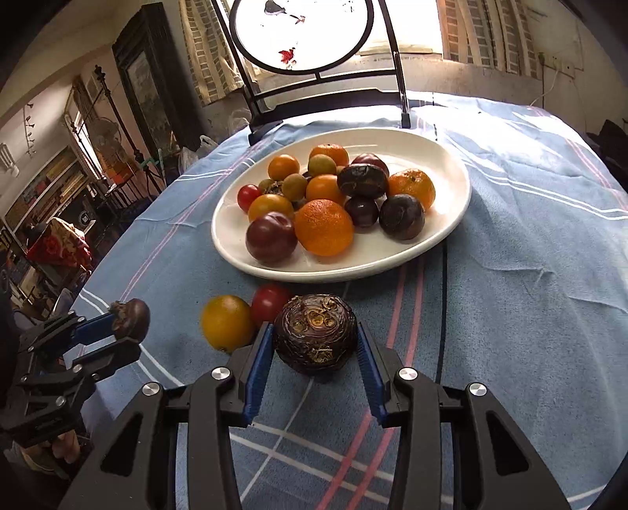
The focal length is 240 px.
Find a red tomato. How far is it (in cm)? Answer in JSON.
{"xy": [271, 300], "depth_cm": 14.9}
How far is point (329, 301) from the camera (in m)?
0.125
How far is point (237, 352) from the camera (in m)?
0.095
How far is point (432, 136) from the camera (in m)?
0.295
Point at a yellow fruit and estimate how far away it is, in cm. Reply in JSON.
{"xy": [225, 323], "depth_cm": 14.2}
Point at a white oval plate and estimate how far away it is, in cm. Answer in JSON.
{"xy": [431, 149], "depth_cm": 22.3}
